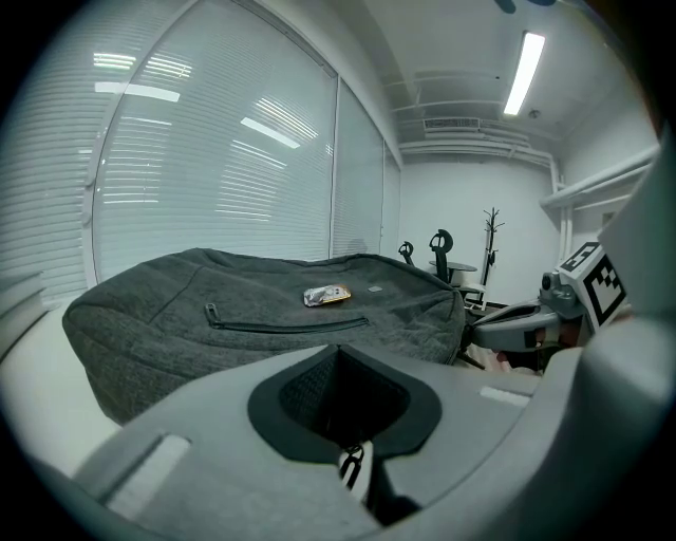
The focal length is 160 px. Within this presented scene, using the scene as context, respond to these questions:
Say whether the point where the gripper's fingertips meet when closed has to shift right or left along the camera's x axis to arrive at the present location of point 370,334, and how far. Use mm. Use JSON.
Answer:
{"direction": "right", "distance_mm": 28}

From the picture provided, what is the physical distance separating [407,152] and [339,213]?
2.54 meters

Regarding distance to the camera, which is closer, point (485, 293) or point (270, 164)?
point (270, 164)

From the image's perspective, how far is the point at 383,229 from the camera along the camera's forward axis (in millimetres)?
1998

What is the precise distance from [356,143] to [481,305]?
292.0 centimetres

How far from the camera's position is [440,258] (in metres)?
1.02

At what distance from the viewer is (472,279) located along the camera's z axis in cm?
231.1

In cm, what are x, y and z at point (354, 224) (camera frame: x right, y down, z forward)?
(14.1, -36.7, 131.3)

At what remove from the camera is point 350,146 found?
1.10m

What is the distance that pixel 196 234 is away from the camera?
1.361 ft

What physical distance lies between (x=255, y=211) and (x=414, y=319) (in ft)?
2.17

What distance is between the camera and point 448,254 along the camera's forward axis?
2.49m

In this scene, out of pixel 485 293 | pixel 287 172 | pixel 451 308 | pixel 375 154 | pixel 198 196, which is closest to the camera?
pixel 451 308

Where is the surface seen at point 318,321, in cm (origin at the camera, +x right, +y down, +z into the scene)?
(-2.2, 6.1, 17.6)

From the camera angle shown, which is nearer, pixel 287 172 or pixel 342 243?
pixel 287 172

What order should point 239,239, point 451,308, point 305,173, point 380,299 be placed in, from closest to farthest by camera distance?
point 451,308, point 380,299, point 239,239, point 305,173

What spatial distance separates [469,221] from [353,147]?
96.29 inches

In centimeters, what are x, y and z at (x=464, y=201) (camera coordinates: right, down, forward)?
(222.6, -117.6, 225.4)

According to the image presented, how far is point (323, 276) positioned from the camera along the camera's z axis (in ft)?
1.05

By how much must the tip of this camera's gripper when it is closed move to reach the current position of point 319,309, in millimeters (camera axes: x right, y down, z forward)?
(-33, 4, 107)

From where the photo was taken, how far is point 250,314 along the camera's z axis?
16.3 centimetres

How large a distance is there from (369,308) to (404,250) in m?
1.81

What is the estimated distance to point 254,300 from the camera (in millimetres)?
186

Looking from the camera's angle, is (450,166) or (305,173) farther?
(450,166)

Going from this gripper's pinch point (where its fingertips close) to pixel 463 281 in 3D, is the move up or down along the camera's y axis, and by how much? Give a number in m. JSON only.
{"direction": "down", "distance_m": 0.187}

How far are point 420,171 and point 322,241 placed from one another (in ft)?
9.18

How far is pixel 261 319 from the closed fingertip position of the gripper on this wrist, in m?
0.10
